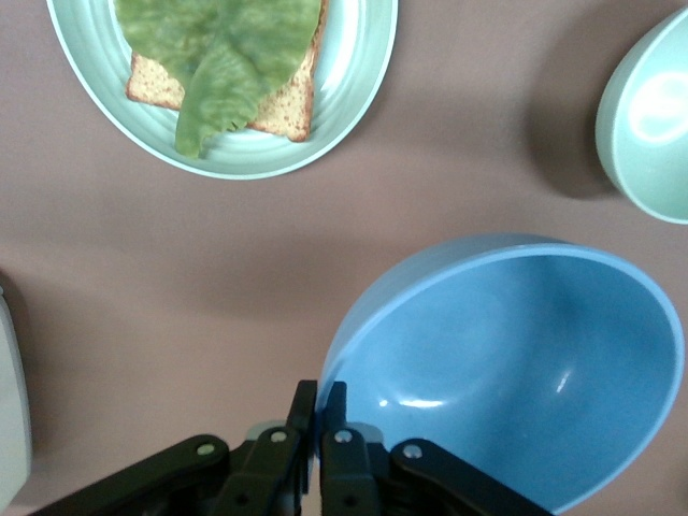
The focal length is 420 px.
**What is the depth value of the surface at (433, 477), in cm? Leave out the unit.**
9.9

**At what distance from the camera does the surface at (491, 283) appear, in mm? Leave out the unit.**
180

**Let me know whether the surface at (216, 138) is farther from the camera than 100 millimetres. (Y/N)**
Y

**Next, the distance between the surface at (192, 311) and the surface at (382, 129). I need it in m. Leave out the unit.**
0.211

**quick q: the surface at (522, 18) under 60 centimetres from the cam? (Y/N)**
Y

